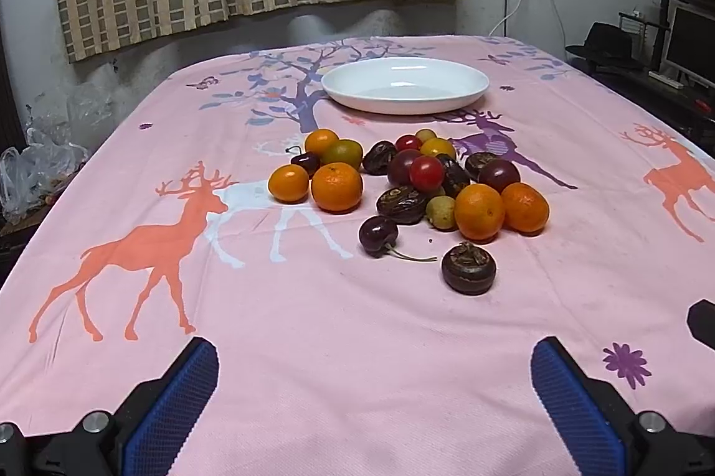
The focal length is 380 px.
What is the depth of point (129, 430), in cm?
6.1
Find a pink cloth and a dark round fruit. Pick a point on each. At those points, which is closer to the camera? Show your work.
Pink cloth: at (378, 355), depth ≈ 21.5 cm
Dark round fruit: at (468, 268), depth ≈ 25.1 cm
Comparison: 21.5 < 25.1
Answer: pink cloth
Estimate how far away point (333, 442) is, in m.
0.166
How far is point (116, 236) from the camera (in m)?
0.316
